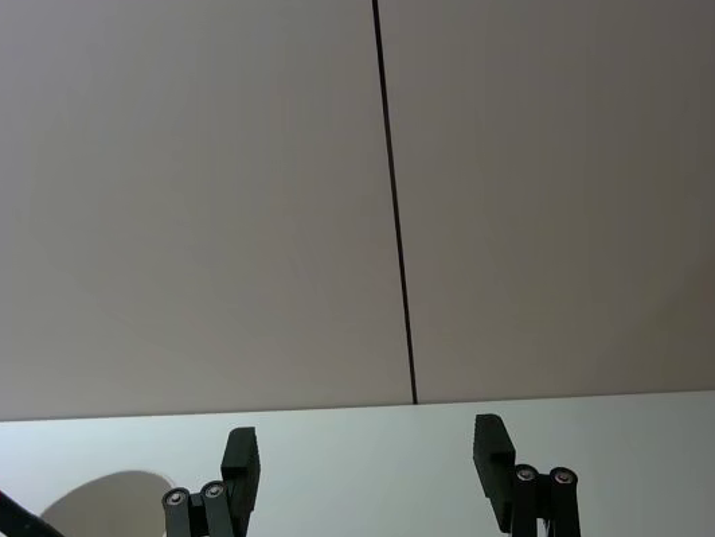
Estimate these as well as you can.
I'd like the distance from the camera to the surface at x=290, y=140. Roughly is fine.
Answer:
Depth: 45 cm.
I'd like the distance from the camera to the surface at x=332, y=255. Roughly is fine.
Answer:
Depth: 49 cm.
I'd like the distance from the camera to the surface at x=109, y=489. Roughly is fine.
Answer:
Depth: 32 cm.
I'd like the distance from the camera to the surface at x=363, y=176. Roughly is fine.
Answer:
Depth: 45 cm.
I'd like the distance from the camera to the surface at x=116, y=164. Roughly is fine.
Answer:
Depth: 47 cm.
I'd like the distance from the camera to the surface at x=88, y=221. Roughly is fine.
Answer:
Depth: 50 cm.
